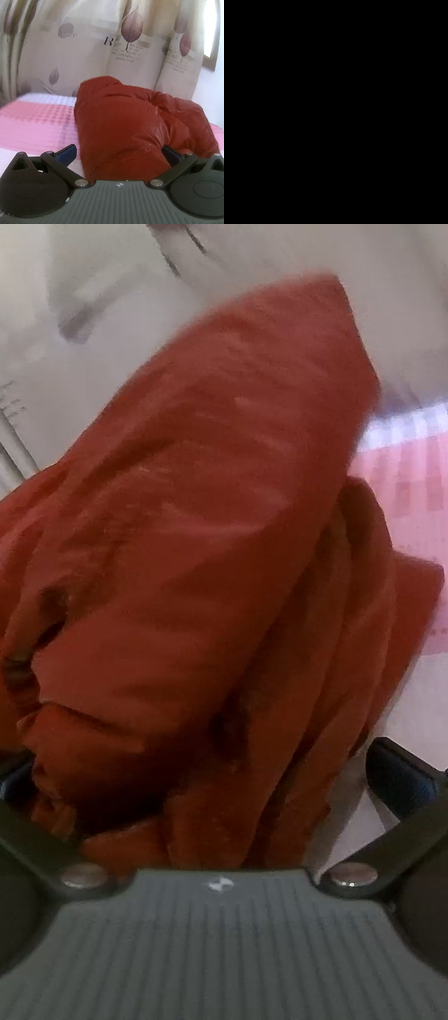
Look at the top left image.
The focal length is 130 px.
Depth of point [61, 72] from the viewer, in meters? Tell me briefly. In camera coordinates, point [61, 72] has a depth of 0.56 m.
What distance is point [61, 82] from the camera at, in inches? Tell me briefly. Point [61, 82] sits 23 in from the camera.
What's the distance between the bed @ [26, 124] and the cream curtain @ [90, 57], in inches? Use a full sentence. In the real scene, the bed @ [26, 124] and the cream curtain @ [90, 57] are separated by 15 in, point to point.
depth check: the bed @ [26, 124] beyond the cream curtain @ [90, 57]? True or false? False.
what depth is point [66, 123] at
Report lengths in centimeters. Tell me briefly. The z-distance from the camera to point [66, 123] is 39 cm.
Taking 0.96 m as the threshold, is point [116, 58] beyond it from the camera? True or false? False.
